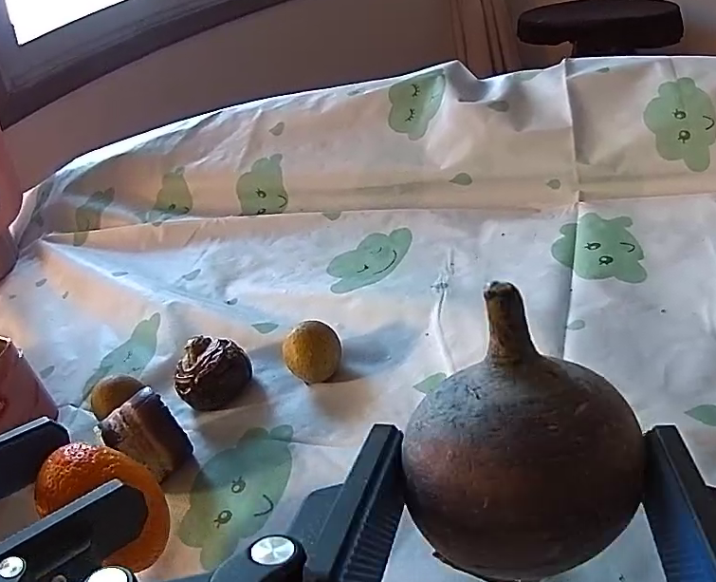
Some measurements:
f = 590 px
Question: camera to the spot at (462,90) distance pls
Answer: 14.5 inches

Question: How far is the spot at (59,574) located from the spot at (534,0)?
Answer: 102.1 inches

Question: In this picture, how far from the camera is the spot at (59,574)?
Answer: 4.7 inches

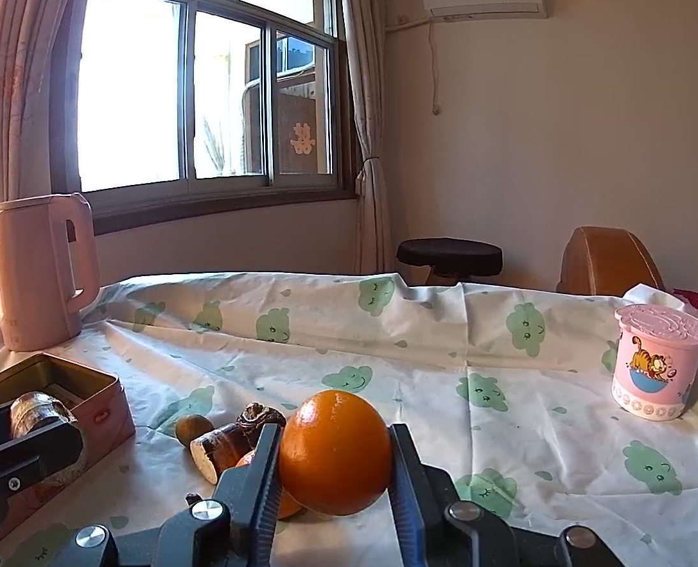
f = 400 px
Question: camera to the spot at (513,239) distance pls
Answer: 91.3 inches

Question: How far is the spot at (325,553) located from the spot at (555,146)?
Answer: 97.6 inches

Question: In this picture, how far from the camera is the spot at (325,553)?
Answer: 6.7 inches

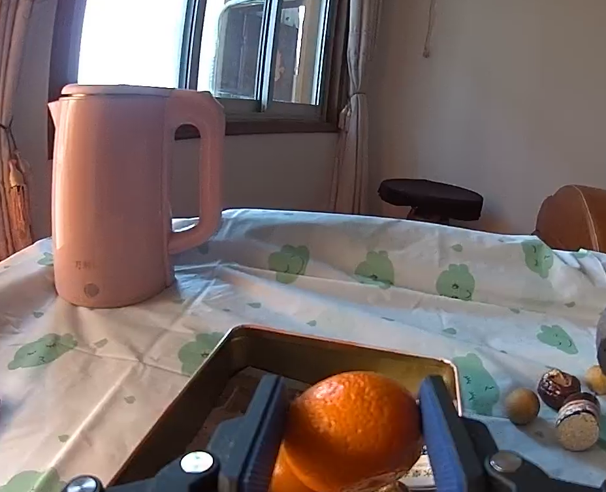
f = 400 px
Question: camera to the spot at (317,271) distance pls
Answer: 17.0 inches

Question: How far is the spot at (317,271) located from the spot at (100,245)?
Answer: 9.0 inches

Question: In this picture, how far from the camera is the spot at (116,372)?
Answer: 10.5 inches

